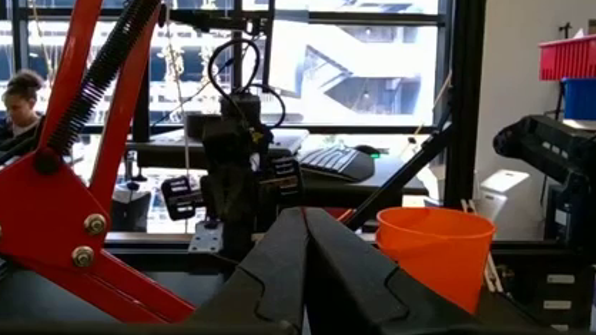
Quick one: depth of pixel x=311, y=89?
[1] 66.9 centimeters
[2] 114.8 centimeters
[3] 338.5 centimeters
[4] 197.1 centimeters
[3]
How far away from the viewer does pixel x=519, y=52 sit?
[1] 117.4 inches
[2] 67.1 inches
[1]
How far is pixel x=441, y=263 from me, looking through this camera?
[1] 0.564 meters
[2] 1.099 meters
[1]
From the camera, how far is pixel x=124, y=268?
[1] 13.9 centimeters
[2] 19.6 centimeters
[2]
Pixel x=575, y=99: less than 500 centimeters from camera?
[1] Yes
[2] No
[1]
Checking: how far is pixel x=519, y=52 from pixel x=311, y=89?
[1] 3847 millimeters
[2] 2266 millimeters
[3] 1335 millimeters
[3]
